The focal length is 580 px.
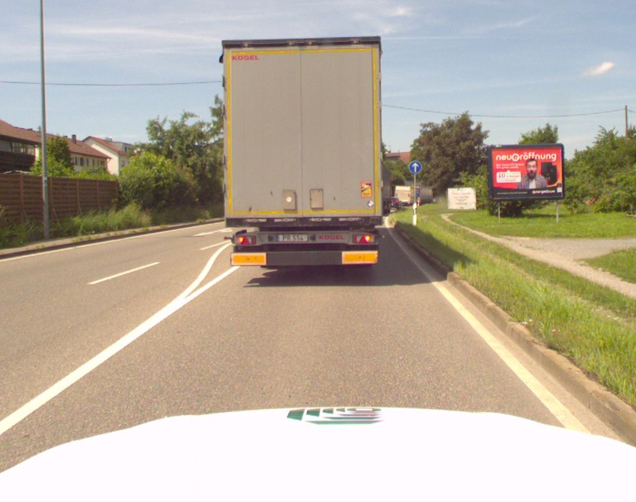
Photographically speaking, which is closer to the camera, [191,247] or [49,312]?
[49,312]

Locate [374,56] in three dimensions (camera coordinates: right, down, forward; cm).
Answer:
(92, -309, 896)

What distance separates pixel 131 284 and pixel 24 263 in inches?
192

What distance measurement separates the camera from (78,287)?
31.6 ft

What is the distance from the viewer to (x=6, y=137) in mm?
44088

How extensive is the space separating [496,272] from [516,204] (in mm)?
28041

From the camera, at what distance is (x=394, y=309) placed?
24.5 ft

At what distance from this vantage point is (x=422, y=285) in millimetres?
9251

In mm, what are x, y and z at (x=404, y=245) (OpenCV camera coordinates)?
(2458, -175, 16426)

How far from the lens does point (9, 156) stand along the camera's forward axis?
149 ft

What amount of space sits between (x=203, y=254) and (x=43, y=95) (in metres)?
8.40

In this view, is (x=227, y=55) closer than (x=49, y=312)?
No

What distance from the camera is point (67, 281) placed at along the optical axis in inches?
407

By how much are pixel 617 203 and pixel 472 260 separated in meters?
31.9

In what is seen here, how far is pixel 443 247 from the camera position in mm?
13560

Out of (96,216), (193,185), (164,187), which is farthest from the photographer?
(193,185)

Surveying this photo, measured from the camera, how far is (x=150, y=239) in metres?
19.9

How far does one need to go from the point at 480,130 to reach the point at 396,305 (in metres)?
45.6

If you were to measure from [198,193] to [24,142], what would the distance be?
22.0m

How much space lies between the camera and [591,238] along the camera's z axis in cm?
2319

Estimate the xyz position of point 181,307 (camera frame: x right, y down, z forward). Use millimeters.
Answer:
(-1839, 722, 7929)

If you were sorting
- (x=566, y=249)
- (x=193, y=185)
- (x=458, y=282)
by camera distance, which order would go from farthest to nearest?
1. (x=193, y=185)
2. (x=566, y=249)
3. (x=458, y=282)

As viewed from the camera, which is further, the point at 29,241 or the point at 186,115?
the point at 186,115
